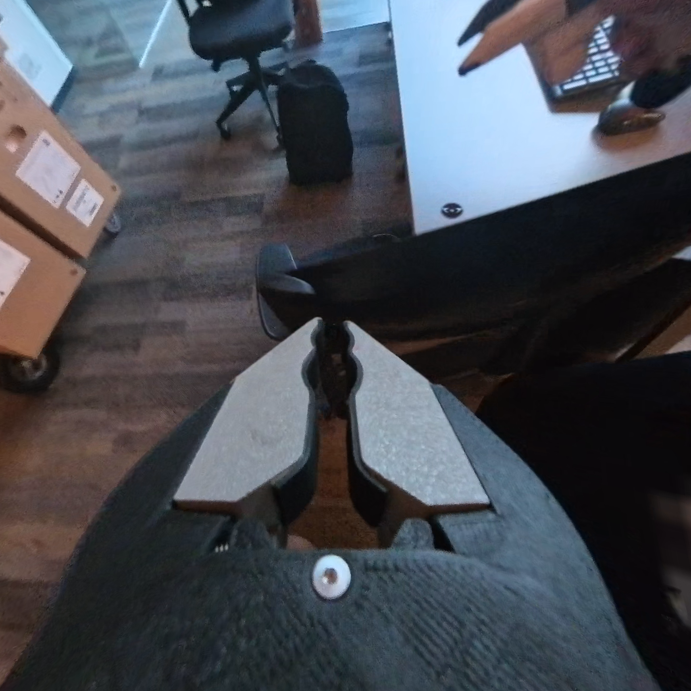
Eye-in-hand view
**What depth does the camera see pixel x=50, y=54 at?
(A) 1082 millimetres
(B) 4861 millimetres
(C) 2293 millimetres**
C

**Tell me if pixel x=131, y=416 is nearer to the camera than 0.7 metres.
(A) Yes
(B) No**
B

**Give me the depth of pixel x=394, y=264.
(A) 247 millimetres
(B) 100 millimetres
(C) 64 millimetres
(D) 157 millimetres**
A

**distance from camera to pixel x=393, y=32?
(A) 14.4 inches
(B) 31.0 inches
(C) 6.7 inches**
B

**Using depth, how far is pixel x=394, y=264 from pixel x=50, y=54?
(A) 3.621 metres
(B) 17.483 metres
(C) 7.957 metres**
A

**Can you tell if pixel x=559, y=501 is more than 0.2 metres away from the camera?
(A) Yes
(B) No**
A

